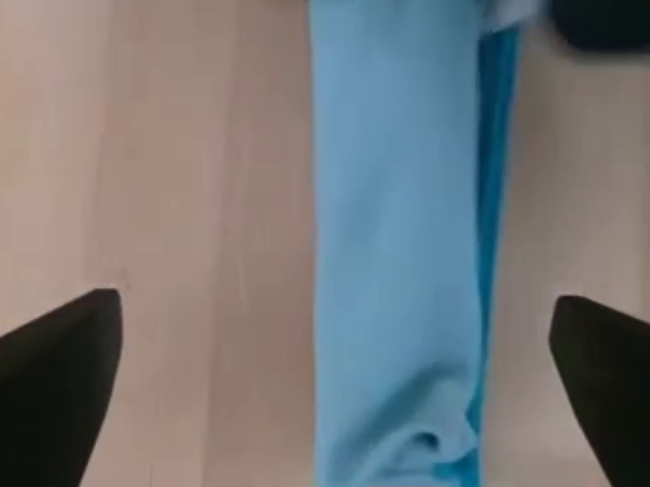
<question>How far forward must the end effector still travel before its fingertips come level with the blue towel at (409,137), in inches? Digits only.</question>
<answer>3.8</answer>
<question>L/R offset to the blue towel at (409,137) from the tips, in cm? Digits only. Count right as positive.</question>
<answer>2.8</answer>
